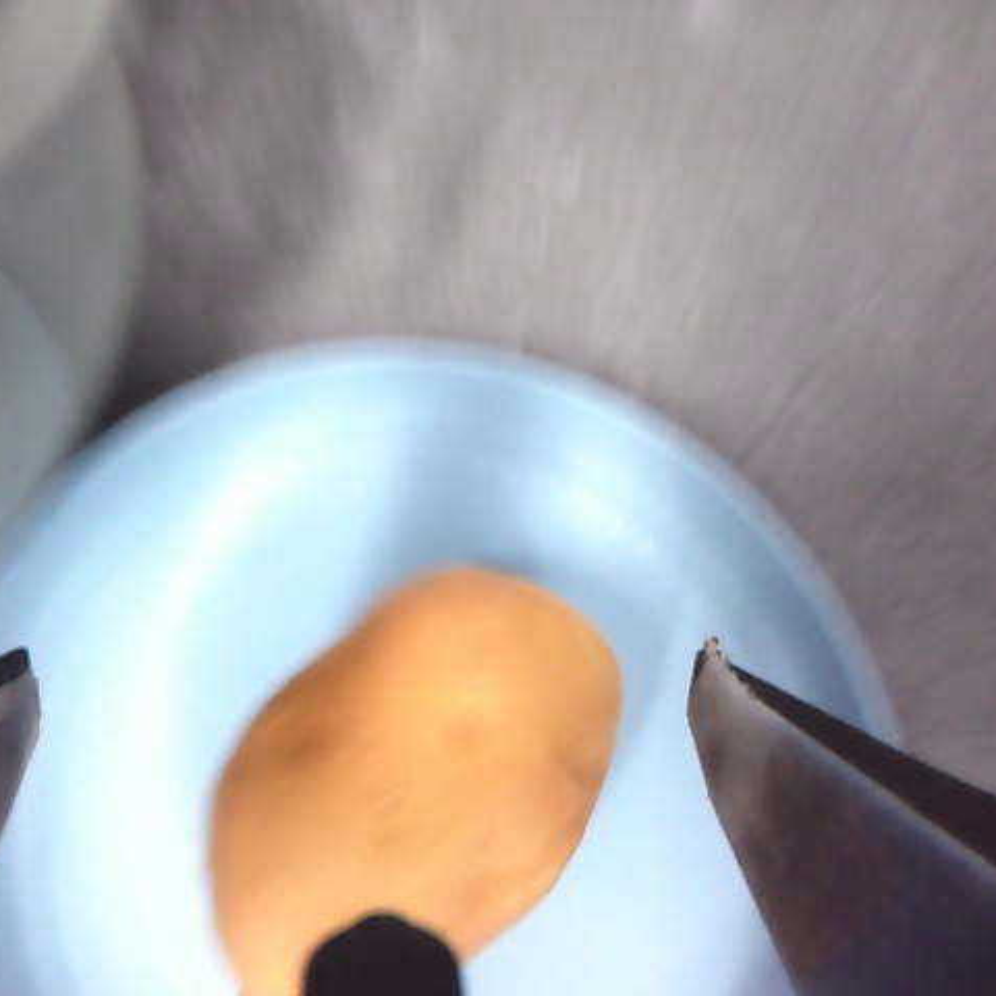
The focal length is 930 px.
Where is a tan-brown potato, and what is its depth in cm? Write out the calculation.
Position in the image: (418, 779)
Endpoints: (227, 951), (597, 633)
Size in pixels = √((597 - 227)² + (951 - 633)²) = 488 px
Physical size ≈ 8.9 cm
Depth = focal length × physical size / size in pixels = 930 × 8.9 / 488 = 17.0 cm
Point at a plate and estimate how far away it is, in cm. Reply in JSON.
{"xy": [229, 530], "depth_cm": 22.8}
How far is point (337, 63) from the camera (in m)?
0.272
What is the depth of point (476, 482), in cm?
22.6
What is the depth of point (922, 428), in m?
0.226
